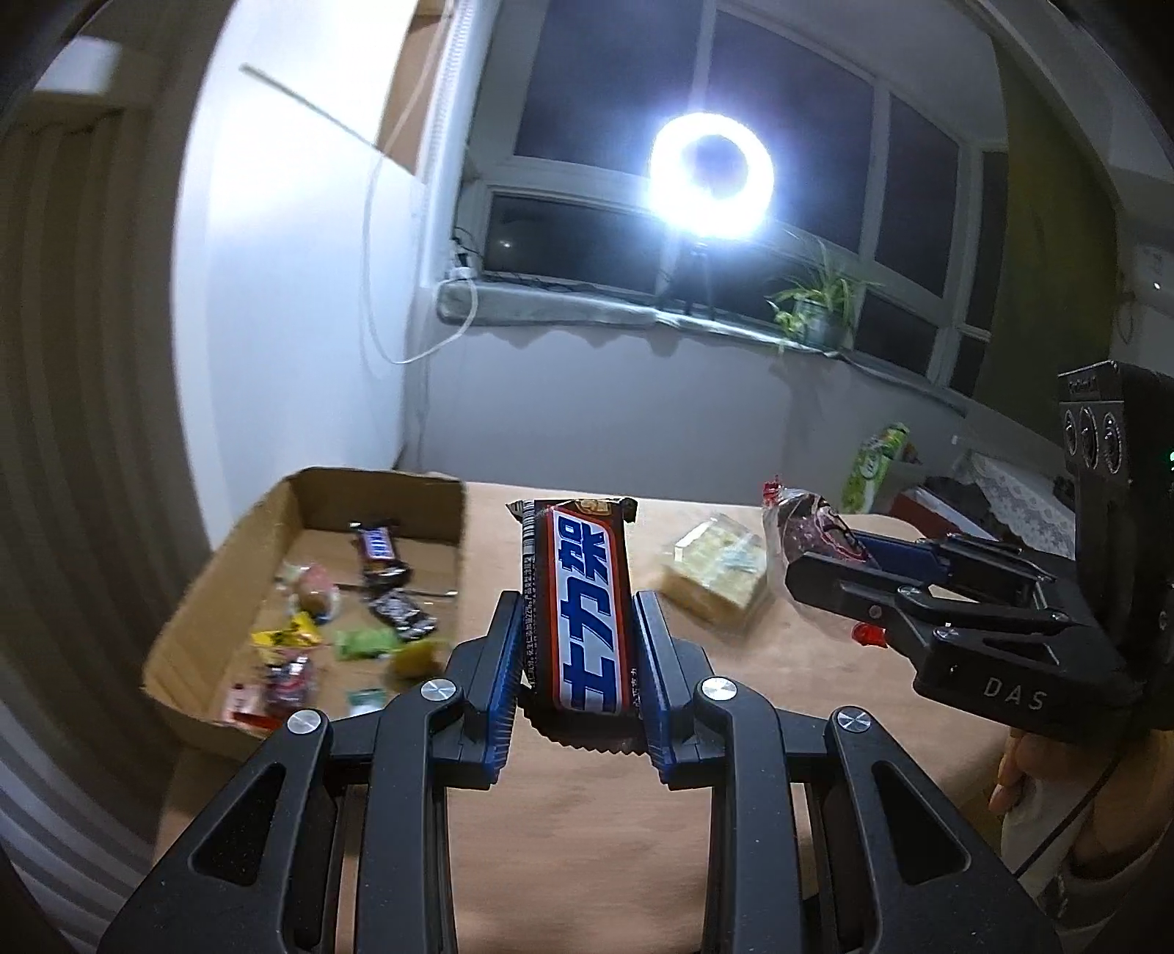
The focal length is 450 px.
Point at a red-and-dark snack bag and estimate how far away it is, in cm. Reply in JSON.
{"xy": [580, 700], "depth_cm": 9.2}
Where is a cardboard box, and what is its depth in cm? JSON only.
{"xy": [299, 521], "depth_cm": 34.8}
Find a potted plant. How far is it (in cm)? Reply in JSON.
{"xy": [817, 312], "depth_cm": 82.6}
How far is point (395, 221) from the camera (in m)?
0.542
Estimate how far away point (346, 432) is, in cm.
51.8
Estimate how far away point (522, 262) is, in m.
1.450
